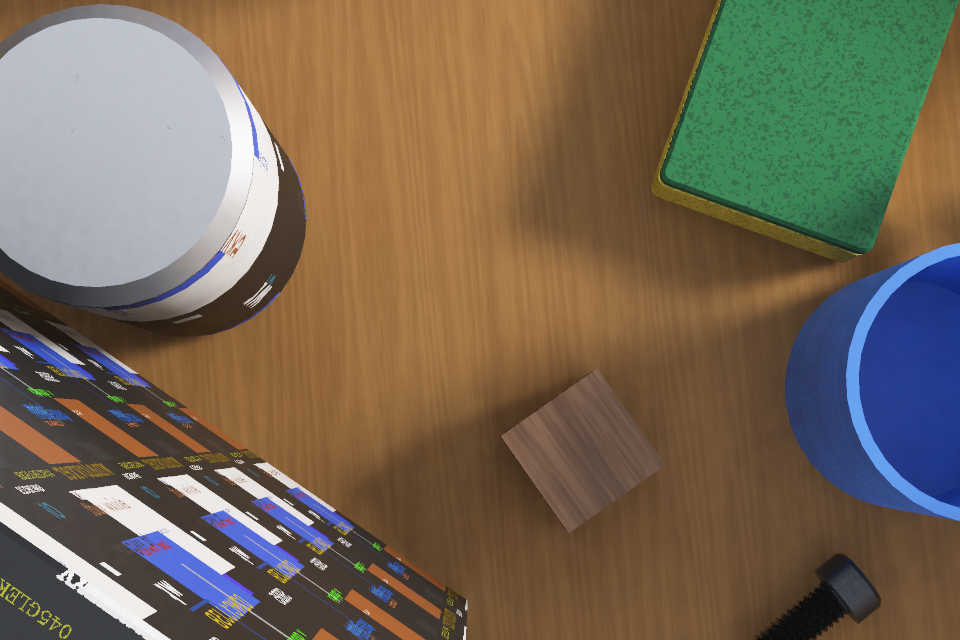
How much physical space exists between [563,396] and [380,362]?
60 mm

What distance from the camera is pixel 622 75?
487 millimetres

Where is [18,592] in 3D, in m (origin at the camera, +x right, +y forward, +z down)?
(-0.054, 0.200, 0.032)

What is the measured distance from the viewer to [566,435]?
17.67 inches

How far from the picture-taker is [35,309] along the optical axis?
1.524 feet

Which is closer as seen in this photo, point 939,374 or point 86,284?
point 86,284

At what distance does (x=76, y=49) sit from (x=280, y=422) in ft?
0.487

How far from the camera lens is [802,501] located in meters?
0.479

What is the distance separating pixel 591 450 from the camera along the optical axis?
17.66 inches

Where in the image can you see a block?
(582, 450)

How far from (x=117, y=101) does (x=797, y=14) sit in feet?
0.631

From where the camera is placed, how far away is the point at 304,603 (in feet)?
0.945

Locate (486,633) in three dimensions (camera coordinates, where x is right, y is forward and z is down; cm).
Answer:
(0.2, 47.6, 8.8)

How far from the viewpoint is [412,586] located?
0.419 meters

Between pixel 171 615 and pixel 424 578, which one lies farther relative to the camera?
pixel 424 578

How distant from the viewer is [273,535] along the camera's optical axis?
34.3 centimetres

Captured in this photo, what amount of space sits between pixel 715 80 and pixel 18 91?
0.617 ft

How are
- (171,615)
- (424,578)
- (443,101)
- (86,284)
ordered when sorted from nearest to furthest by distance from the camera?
(171,615) → (86,284) → (424,578) → (443,101)
